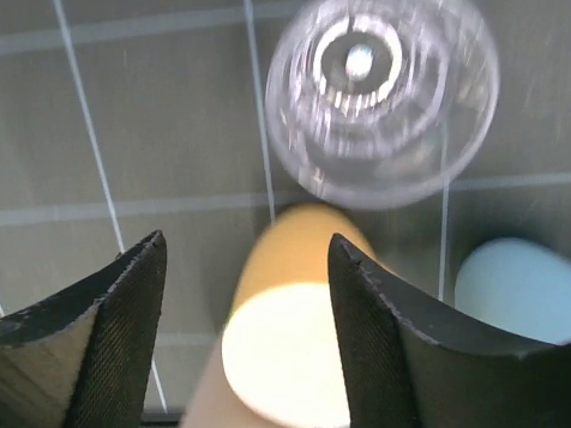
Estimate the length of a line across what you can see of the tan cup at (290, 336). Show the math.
True size ≈ 12.0 cm
Edges: (279, 423), (309, 205)
Size in pixels = √((309 - 279)² + (423 - 205)²) = 220 px
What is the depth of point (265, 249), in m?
0.250
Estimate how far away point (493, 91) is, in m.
0.253
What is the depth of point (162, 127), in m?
0.281
